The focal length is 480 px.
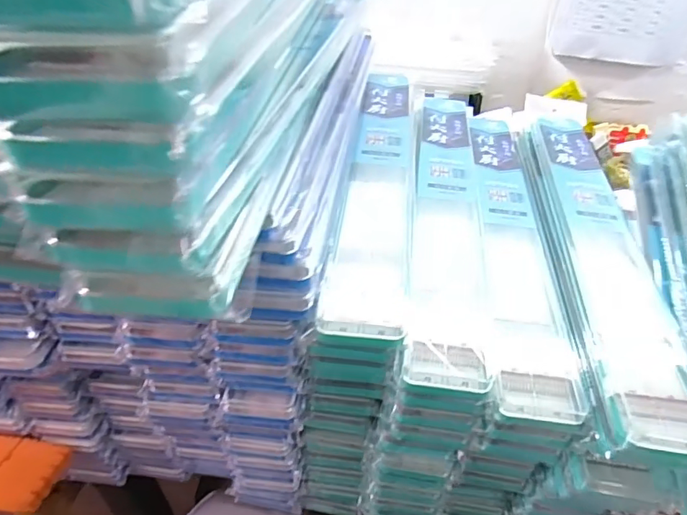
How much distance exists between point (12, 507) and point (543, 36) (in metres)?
0.88

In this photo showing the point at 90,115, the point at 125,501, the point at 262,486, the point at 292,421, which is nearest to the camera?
the point at 90,115

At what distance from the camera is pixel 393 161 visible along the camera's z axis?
450mm

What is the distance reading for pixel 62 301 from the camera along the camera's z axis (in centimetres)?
18.5

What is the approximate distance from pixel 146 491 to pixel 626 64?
1.08 meters

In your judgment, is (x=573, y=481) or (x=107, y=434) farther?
(x=107, y=434)

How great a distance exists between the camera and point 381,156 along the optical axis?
0.45 m

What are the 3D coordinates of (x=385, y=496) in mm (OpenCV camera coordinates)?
(36, 197, 392)

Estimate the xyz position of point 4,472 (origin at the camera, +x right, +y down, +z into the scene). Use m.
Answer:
(-0.285, 0.182, 0.426)

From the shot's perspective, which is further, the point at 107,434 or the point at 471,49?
the point at 471,49

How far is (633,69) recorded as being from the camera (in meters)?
0.75

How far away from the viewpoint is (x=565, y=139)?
533 mm

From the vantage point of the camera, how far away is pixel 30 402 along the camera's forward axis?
447 millimetres

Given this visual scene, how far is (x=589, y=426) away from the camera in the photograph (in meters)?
0.29

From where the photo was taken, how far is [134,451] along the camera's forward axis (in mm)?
485

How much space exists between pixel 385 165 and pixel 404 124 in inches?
3.59

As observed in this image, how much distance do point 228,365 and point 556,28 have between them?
719 mm

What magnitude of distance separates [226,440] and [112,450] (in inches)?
5.26

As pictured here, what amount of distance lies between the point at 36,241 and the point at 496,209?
38.3 centimetres

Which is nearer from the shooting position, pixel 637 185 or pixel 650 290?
pixel 650 290

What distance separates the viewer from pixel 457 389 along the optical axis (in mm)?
288

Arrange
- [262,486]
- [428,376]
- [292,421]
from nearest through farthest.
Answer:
[428,376], [292,421], [262,486]

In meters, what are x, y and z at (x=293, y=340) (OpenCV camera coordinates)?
(-0.030, 0.052, 0.302)
